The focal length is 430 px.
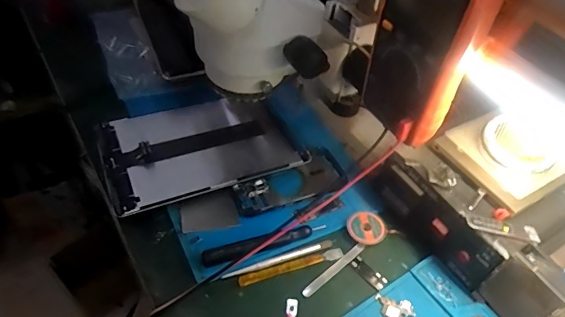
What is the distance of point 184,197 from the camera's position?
501 mm

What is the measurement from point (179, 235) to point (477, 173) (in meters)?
0.327

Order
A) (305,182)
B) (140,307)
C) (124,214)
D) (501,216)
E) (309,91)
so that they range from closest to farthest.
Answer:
(501,216) → (124,214) → (305,182) → (309,91) → (140,307)

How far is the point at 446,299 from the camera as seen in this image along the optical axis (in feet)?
1.492

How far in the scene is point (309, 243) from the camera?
48.4 cm

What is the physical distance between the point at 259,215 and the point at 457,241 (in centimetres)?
21.7

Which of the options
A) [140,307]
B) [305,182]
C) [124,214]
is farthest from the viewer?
[140,307]

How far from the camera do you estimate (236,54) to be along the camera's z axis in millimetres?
410

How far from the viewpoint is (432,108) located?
0.376 meters

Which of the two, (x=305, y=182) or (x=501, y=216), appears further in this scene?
(x=305, y=182)

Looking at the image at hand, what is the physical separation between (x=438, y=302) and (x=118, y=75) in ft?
1.648

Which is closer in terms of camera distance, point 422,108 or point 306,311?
point 422,108

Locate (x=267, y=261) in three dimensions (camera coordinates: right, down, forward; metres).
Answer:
(-0.016, 0.111, 0.467)

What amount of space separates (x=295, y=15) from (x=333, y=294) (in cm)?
28.2

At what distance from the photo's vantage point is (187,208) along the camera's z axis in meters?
0.498

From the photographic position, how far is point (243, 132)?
582 mm

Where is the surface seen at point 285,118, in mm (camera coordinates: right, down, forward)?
(4, -57, 615)

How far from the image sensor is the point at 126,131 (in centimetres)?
59.3

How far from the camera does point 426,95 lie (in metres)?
0.369

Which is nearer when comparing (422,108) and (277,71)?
(422,108)

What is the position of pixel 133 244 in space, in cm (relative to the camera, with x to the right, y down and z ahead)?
(-16.2, 9.4, 46.9)

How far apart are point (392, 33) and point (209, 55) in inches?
7.14

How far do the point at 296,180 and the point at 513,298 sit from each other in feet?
0.873
